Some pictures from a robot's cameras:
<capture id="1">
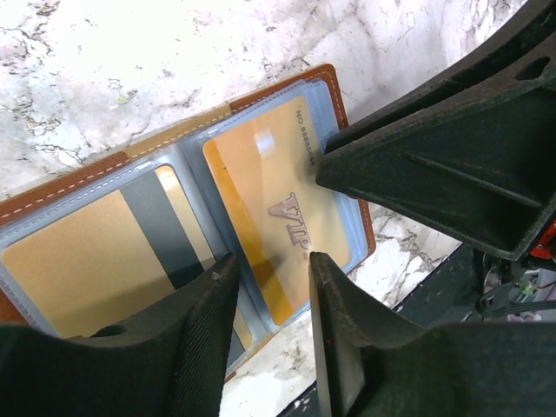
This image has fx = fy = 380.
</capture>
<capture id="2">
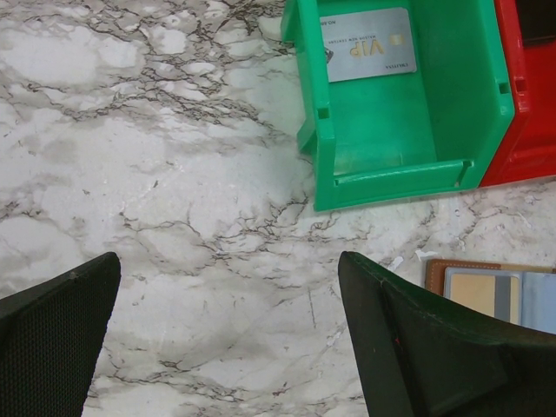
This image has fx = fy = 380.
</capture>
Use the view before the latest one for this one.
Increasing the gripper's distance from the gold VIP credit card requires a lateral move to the right.
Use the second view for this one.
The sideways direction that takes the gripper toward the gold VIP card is right.
